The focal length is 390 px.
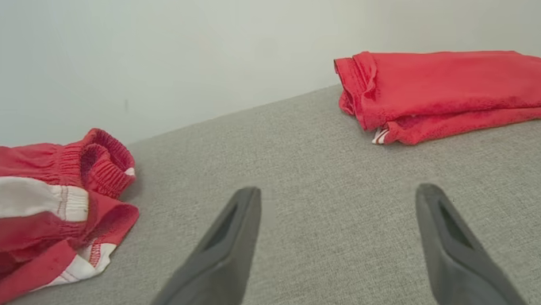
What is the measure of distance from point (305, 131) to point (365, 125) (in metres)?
0.072

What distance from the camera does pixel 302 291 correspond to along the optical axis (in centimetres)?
21.2

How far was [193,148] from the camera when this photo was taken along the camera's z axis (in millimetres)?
412

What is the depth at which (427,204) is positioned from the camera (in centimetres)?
9.6

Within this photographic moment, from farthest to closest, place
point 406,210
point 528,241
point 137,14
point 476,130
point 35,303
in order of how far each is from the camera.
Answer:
point 137,14, point 476,130, point 35,303, point 406,210, point 528,241

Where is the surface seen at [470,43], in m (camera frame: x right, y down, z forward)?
(0.335, -0.187, 0.615)

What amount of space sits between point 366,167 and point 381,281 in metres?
0.107

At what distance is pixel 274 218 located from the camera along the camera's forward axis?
27.0cm

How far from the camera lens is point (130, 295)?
0.814 feet

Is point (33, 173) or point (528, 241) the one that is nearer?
point (528, 241)

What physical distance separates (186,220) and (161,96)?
14.72 inches

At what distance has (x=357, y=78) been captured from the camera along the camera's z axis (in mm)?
382

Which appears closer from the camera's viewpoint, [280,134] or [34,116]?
[280,134]

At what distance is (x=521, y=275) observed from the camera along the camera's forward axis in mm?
176

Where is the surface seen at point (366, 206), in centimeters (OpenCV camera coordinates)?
(6.4, 3.6, 25.3)

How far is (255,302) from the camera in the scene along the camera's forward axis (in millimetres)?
215

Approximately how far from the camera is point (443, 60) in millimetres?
366

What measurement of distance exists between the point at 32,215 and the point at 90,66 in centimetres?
39.8

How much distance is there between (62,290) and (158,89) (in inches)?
15.84

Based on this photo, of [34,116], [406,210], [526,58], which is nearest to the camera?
[406,210]

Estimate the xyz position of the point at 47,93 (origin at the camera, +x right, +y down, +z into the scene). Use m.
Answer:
(-0.306, -0.081, 0.622)

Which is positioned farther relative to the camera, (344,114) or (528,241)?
(344,114)

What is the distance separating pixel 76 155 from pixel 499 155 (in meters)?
0.323
